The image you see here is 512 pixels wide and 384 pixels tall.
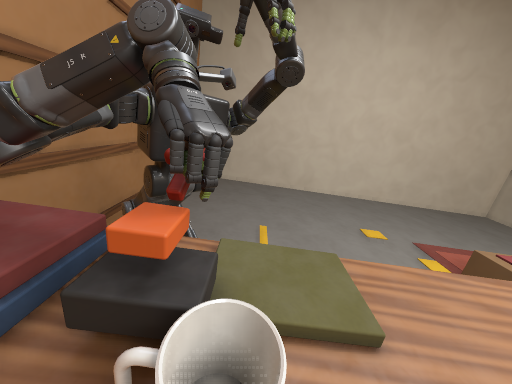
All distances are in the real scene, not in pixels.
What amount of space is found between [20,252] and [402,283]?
0.618 m

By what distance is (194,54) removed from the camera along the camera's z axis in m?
0.305

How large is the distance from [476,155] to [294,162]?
3.407 meters

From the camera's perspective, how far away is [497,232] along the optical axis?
11.019ft

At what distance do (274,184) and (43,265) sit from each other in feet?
12.559

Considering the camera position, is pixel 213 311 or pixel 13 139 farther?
pixel 13 139

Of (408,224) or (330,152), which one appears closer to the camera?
(408,224)

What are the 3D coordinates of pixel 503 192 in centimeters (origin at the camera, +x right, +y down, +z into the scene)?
(482.7, 1.0, 393.9)

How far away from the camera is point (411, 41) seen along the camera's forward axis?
325.8 cm

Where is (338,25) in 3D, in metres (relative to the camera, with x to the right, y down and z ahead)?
(1.310, -2.644, 3.206)

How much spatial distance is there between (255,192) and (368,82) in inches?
106.00

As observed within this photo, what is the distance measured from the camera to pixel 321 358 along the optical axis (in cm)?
24.7

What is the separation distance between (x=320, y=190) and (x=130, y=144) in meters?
3.349

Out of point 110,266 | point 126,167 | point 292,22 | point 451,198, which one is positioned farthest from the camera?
point 451,198

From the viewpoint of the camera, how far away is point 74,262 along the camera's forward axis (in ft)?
0.981

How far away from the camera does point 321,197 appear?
3.776 meters

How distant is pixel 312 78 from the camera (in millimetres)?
3441

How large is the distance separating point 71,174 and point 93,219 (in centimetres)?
119.4

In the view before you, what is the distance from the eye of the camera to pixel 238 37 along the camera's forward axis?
1.441ft

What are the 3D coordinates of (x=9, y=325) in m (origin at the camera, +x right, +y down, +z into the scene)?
(-0.273, 0.148, 0.223)

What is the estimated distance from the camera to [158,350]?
0.150m

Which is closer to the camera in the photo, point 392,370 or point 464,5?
point 392,370

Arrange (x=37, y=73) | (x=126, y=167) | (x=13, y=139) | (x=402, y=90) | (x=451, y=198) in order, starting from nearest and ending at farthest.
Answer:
(x=37, y=73) < (x=13, y=139) < (x=126, y=167) < (x=402, y=90) < (x=451, y=198)
